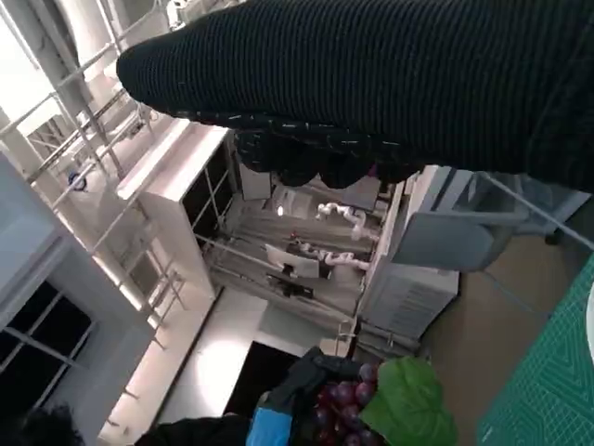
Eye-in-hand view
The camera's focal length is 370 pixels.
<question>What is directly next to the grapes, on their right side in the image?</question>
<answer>A green leaf.</answer>
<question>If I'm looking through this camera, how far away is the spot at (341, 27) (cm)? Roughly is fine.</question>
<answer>7</answer>
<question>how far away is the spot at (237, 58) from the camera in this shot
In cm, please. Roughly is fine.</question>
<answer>8</answer>
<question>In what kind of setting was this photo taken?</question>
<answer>It was taken indoors, in a room resembling a laboratory or workshop, with metal framing and robotic arms in the background.</answer>
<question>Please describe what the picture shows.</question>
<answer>The picture shows a tilted view of an indoor workspace with a large black ribbed object across the top, dark grapes with a green leaf at the bottom, and white robotic arms in the background.</answer>
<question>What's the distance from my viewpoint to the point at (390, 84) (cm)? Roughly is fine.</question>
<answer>7</answer>
